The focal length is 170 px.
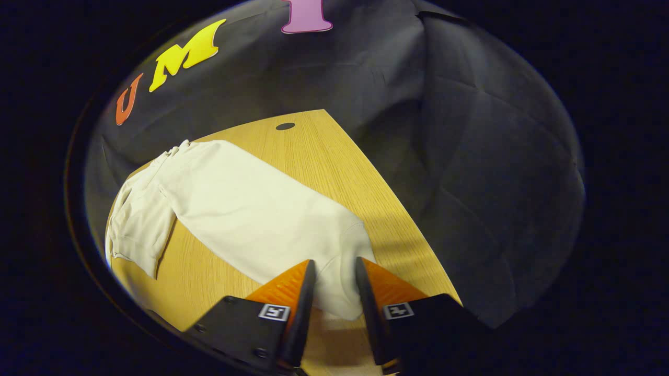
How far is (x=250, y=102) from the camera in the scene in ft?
1.458

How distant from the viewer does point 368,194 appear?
20.6 centimetres

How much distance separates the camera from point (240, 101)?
42.6 centimetres

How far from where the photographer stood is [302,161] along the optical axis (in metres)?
0.272

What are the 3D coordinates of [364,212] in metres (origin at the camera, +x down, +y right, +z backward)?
(0.026, 0.033, -0.185)

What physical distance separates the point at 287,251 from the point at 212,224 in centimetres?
11.4

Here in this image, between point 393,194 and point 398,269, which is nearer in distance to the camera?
point 398,269

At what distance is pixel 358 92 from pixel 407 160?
365mm

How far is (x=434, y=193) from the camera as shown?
0.527 metres

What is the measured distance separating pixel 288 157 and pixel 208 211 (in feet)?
0.561

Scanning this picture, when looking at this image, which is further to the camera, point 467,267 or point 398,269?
point 467,267

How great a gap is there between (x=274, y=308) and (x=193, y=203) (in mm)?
241

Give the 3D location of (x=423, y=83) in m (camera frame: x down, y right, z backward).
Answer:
(-0.425, 0.304, -0.401)

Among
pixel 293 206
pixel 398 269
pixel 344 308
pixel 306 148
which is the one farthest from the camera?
pixel 306 148

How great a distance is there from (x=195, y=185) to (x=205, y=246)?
0.501ft

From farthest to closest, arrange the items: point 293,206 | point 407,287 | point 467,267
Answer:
point 467,267, point 293,206, point 407,287

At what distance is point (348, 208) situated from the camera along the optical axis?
0.630ft

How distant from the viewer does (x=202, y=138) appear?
1.501ft

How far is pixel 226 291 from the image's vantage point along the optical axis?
112 millimetres

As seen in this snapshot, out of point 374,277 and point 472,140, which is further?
point 472,140

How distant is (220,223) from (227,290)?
0.096 meters

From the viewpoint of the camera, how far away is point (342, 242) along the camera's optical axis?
0.153 meters

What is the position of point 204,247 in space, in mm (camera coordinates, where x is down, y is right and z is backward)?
(78, -162, -148)
